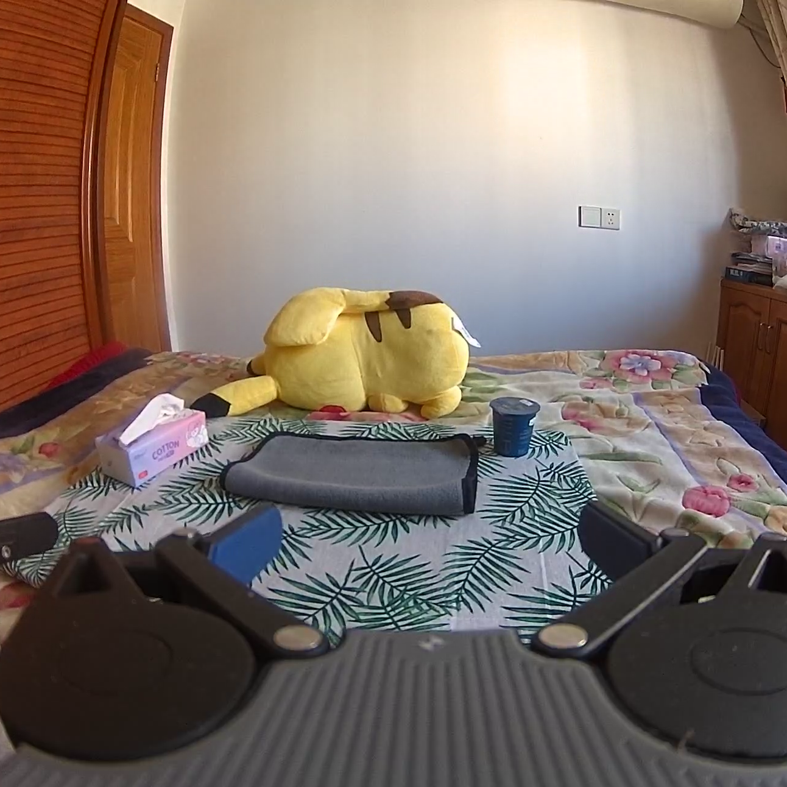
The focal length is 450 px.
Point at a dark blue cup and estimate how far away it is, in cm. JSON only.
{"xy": [513, 416], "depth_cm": 58.6}
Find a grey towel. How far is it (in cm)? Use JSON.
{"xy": [354, 474], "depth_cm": 53.9}
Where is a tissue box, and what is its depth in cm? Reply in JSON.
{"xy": [134, 463], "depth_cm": 48.1}
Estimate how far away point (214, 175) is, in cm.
168.3
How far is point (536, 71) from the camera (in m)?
1.435
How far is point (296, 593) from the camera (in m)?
0.349
